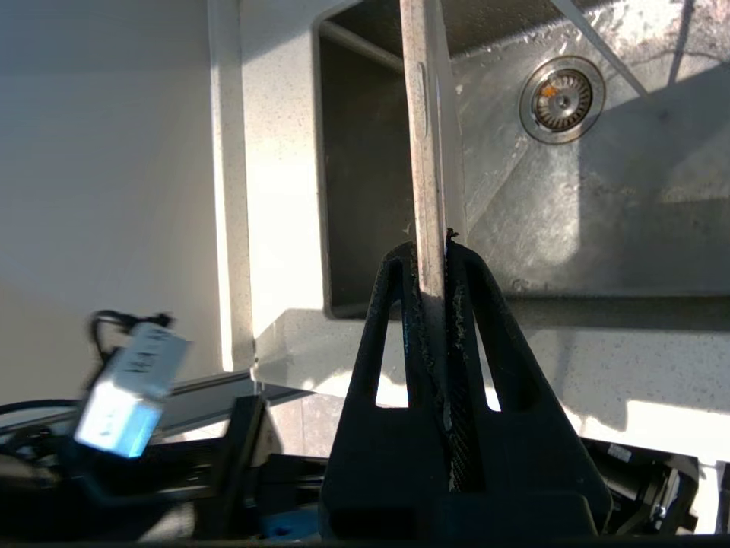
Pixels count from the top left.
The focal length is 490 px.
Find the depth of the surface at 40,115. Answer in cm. Around 59.8 cm
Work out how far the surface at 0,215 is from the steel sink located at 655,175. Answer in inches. Around 30.1 in
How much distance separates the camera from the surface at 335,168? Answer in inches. Around 27.0 in
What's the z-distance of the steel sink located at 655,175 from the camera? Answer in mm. Around 574 mm
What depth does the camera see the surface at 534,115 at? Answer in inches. Around 26.5 in
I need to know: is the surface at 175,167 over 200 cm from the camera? No
